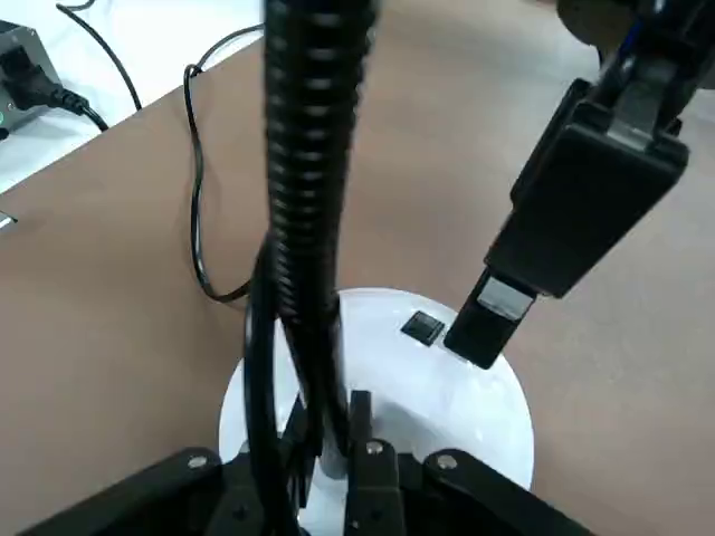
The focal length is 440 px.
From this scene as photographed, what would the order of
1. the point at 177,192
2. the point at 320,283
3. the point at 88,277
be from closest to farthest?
1. the point at 320,283
2. the point at 88,277
3. the point at 177,192

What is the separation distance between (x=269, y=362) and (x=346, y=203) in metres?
0.235

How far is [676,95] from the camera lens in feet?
0.310

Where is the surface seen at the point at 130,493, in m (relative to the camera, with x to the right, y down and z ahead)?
(-0.049, 0.047, 0.091)

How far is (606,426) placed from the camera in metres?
0.211

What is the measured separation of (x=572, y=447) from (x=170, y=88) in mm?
417

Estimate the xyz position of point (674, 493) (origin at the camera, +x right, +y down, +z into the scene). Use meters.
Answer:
(0.142, 0.099, 0.194)

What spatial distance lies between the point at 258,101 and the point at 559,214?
0.338m

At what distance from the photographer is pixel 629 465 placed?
0.200 metres

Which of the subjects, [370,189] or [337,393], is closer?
[337,393]

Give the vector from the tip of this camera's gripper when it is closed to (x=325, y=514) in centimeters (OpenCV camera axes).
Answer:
(-0.5, 4.4, 1.5)

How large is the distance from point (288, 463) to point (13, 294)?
0.219 m

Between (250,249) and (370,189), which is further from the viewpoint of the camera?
(370,189)

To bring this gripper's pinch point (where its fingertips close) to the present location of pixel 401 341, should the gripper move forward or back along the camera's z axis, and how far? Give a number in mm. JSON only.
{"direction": "forward", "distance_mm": 65}

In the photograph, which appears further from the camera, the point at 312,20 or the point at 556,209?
the point at 556,209

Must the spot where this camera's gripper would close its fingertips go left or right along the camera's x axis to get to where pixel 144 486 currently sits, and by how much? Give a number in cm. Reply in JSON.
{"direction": "left", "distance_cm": 3.9}

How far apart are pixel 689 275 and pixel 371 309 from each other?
0.705 feet

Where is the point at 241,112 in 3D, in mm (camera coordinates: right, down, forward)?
(-100, -137, 366)

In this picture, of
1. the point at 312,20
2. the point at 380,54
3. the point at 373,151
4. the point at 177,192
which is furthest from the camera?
the point at 380,54

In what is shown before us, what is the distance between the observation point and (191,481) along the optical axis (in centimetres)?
9.7

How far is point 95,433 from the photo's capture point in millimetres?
193

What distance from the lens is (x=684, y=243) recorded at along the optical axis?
29.9 cm

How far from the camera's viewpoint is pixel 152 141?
332 mm

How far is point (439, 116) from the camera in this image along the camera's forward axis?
1.264 ft

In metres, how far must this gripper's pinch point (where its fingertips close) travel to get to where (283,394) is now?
0.056

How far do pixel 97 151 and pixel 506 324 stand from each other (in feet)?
1.041

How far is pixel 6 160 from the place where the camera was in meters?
0.316
